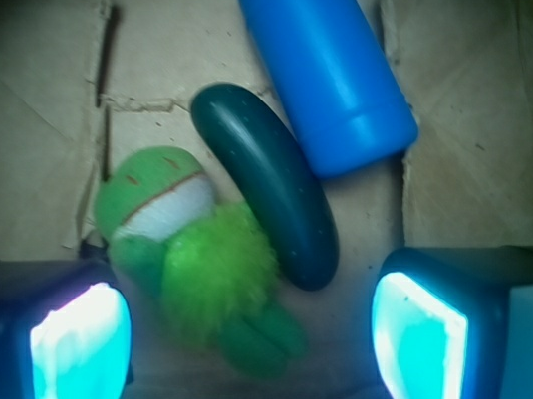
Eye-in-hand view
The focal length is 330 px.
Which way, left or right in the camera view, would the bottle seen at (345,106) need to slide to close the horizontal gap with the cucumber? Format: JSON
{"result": "left"}
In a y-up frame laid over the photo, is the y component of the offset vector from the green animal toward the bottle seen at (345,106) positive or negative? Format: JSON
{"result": "positive"}
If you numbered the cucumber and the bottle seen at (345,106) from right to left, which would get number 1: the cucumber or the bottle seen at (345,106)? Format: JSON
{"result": "the bottle"}
